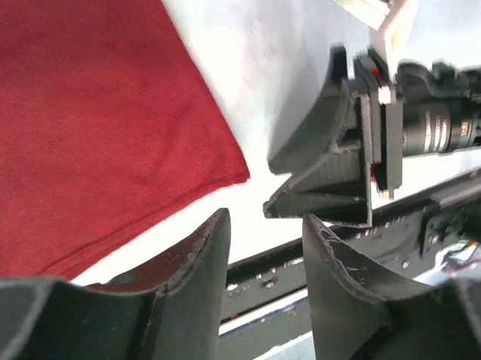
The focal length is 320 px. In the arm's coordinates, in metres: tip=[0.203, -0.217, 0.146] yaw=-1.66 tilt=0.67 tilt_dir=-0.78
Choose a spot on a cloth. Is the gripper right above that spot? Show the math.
Cloth: pixel (92, 144)
Going straight down, the gripper lands at: (190, 149)
Offset right in the image ≈ -0.069 m
Offset up in the image ≈ 0.013 m
Image right, in the arm's axes = (cos(yaw), sin(yaw)) = (cos(-1.66), sin(-1.66)) = (-0.089, -0.996)
Image up, in the arm's axes = (-sin(yaw), cos(yaw)) = (0.996, -0.089)
Move = offset right · image right + offset up · image up = -0.069 · (-0.089, -0.996) + 0.013 · (0.996, -0.089) = (0.019, 0.068) m
Goal = tip + move = (0.203, -0.217) + (0.019, 0.068) = (0.222, -0.149) m
Length of the move = √(0.019² + 0.068²) = 0.071 m
Lined up (within 0.02 m)? 0.071 ≥ 0.02, so no
